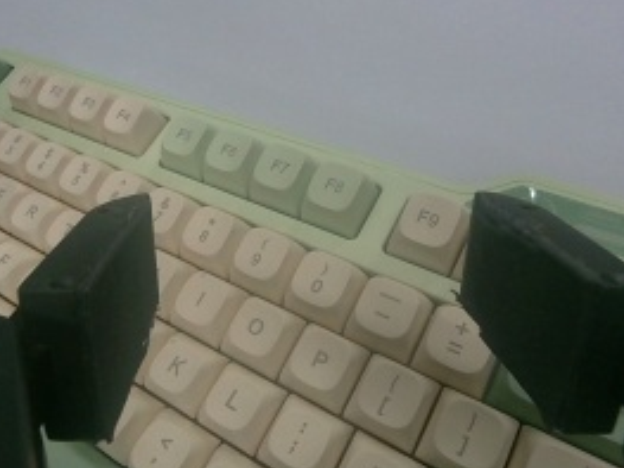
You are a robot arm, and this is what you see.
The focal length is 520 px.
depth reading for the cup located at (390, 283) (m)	cup not visible
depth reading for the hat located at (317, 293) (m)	not in this picture
keyboard position in the image	(271, 167)
